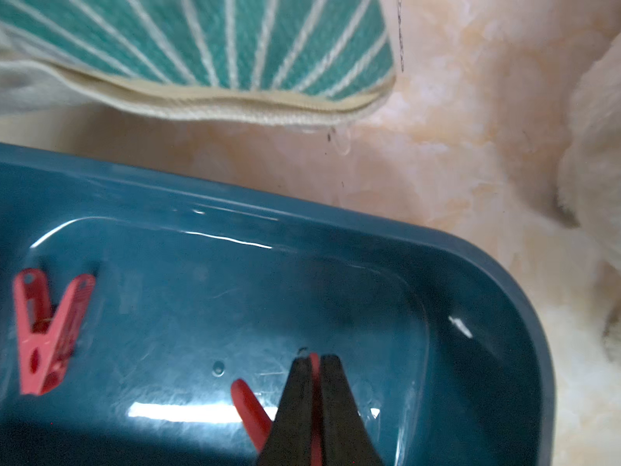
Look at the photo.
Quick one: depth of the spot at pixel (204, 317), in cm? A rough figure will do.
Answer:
14 cm
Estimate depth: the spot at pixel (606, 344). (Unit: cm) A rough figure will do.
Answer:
15 cm
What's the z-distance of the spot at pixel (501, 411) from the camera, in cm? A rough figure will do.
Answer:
10 cm
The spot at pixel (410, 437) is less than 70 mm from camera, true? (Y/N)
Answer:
N
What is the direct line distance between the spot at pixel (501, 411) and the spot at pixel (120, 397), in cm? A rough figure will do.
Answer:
18 cm
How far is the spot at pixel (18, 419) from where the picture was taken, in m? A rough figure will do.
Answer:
0.13 m
